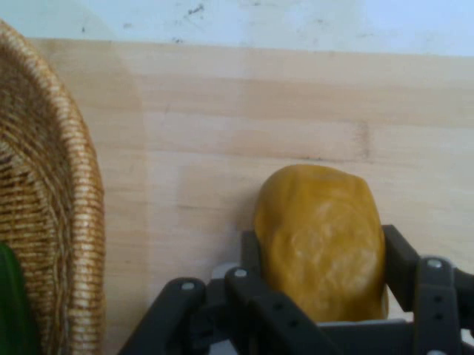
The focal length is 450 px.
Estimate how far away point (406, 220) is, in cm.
24.2
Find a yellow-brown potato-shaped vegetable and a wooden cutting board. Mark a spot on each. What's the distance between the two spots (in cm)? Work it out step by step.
Yellow-brown potato-shaped vegetable: pixel (318, 228), depth ≈ 17.5 cm
Wooden cutting board: pixel (193, 125), depth ≈ 26.1 cm
Gap in the image plane ≈ 7.6 cm
Depth gap = 26.1 - 17.5 = 8.6 cm
Total distance = √(gap in the image plane² + depth gap²) = √(7.6² + 8.6²) = 11.5 cm
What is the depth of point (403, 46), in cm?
27.3
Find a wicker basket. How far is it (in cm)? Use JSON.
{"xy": [52, 200], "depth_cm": 24.0}
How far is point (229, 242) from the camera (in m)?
0.241
